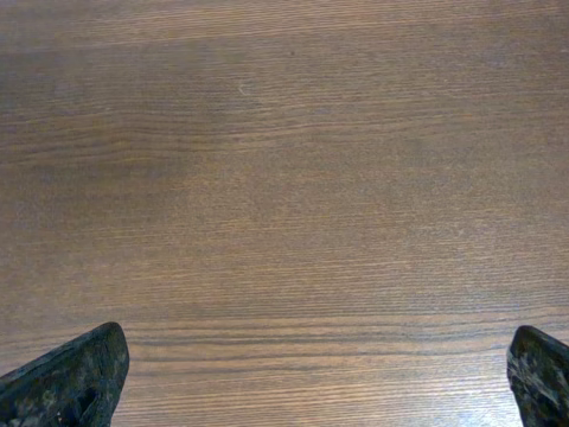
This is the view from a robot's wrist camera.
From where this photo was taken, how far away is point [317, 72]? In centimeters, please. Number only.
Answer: 32.2
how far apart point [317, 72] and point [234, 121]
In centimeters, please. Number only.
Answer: 8.1
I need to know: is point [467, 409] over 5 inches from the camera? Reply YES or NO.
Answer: YES
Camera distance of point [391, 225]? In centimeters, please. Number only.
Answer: 29.2
